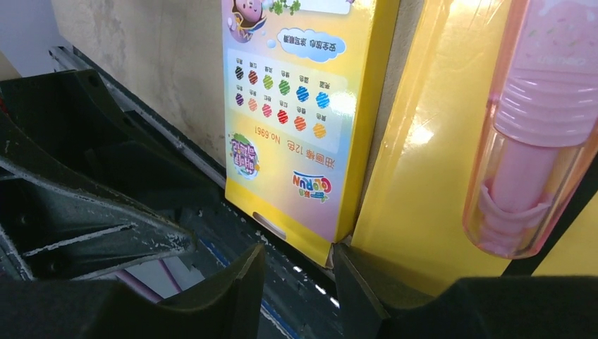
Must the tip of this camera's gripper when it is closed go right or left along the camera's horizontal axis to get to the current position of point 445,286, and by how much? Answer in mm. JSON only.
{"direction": "right", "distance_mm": 55}

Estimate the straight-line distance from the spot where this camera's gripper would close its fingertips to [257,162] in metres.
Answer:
0.050

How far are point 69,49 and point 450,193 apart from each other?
1.821 feet

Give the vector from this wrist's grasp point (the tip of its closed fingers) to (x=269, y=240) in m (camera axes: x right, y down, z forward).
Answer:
(-0.023, 0.011, 0.069)

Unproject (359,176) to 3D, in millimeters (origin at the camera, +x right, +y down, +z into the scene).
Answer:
(23, 1, 128)

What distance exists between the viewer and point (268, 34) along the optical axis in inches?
5.09

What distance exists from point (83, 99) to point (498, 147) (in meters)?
0.224

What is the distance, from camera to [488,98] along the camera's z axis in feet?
0.283

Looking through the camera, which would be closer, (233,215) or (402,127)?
(402,127)

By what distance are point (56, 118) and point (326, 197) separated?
172 mm

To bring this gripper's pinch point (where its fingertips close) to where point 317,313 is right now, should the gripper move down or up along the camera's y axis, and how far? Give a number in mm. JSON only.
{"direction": "down", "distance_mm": 55}

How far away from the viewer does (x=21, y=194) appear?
14.9 centimetres

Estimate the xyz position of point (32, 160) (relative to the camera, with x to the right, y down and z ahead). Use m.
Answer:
(-0.124, -0.006, 0.138)

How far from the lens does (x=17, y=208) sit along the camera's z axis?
14.7cm

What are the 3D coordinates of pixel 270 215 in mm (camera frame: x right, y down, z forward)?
(-18, 22, 165)

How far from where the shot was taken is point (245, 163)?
168 mm

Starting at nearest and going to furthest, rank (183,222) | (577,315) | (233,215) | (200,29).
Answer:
(577,315)
(200,29)
(233,215)
(183,222)

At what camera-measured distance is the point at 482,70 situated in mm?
86

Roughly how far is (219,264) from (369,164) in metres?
0.196

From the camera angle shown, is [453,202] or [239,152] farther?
[239,152]

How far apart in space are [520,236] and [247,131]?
4.85 inches

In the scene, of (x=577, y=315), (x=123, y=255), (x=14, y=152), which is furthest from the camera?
(x=123, y=255)

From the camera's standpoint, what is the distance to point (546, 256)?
0.296 ft

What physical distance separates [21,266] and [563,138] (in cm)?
22.5

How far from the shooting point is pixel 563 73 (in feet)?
0.232

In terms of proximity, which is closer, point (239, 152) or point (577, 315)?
point (577, 315)

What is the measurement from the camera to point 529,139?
0.078 m
